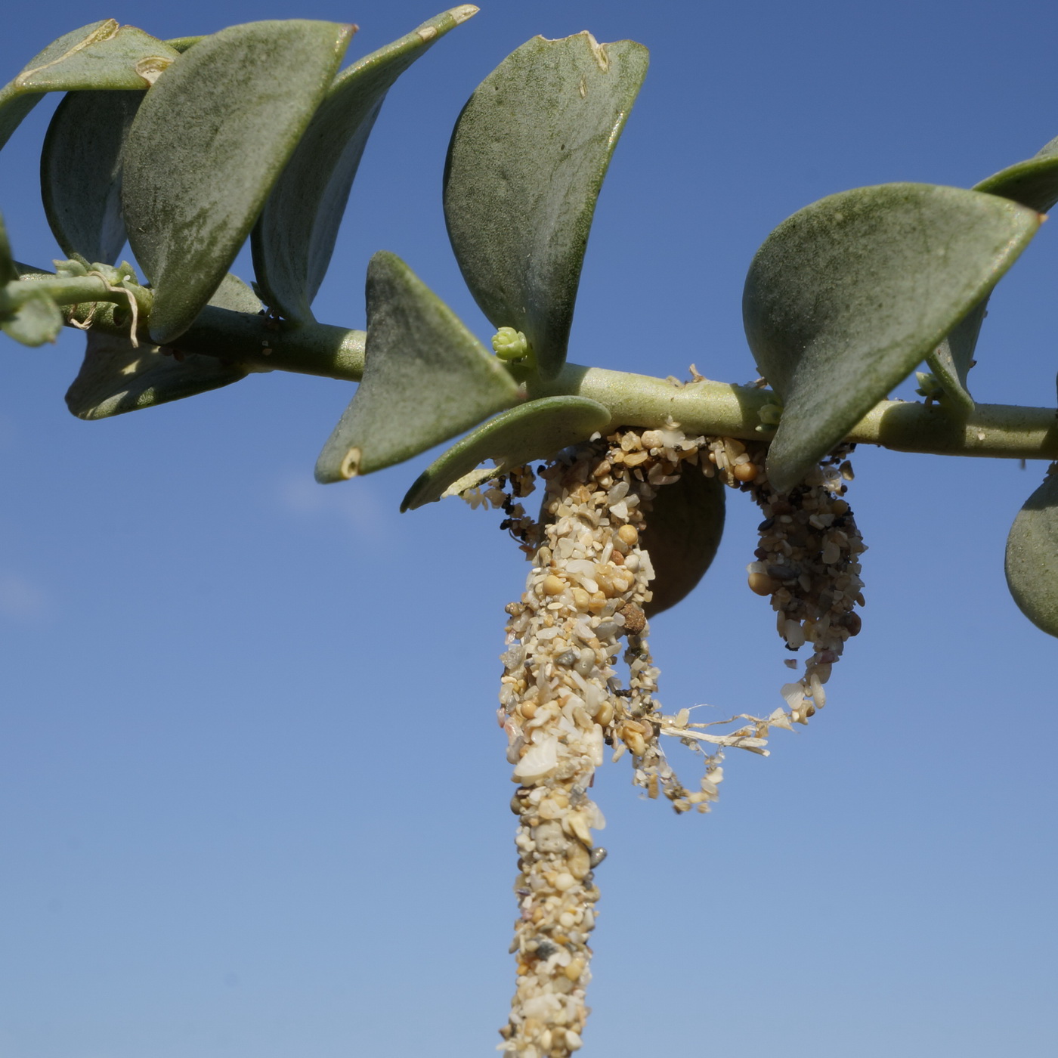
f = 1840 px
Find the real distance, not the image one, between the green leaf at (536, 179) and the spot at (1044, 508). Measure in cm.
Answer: 3.0 cm
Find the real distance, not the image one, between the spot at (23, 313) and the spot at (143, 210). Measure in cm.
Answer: 1.3 cm
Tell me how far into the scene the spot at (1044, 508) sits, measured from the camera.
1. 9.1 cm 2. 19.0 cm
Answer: 1
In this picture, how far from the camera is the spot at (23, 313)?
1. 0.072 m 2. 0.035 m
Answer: 1
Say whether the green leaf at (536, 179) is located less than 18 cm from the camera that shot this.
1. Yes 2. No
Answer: 1
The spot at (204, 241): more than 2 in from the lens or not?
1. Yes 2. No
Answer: 1
